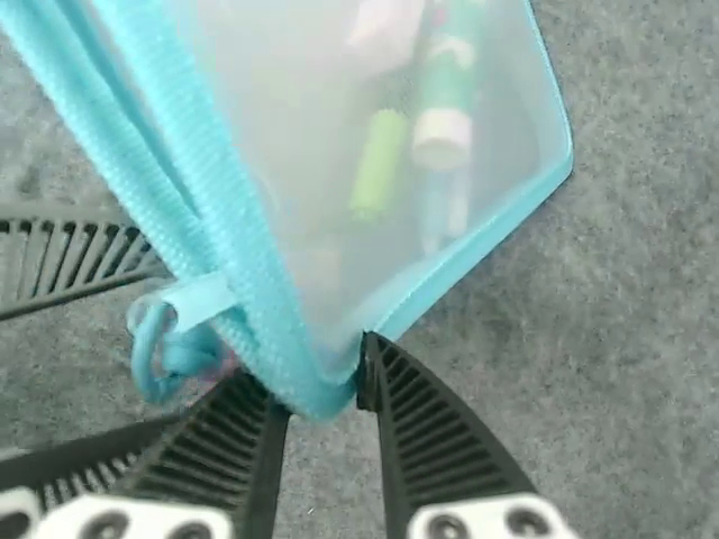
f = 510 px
[INFO] camera range to the point at column 261, row 523: 85 mm
[INFO] the point at column 147, row 257 distance to camera: 127 mm
[INFO] distance between the point at column 164, row 447 and the point at column 261, row 523: 21 mm
[INFO] range to the point at column 52, row 147: 231 mm
